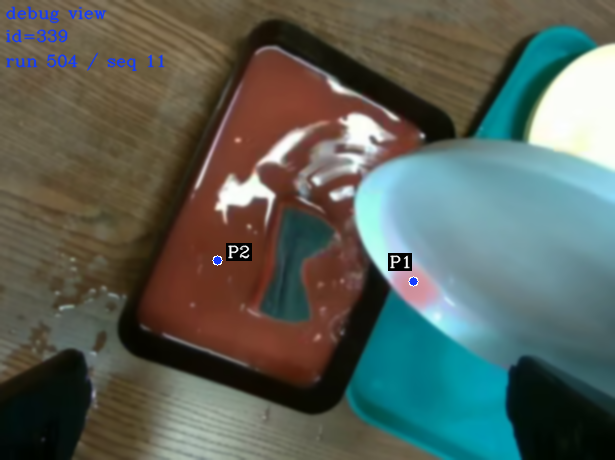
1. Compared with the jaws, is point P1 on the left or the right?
Right.
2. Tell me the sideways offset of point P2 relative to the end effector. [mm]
Left 67 millimeters.
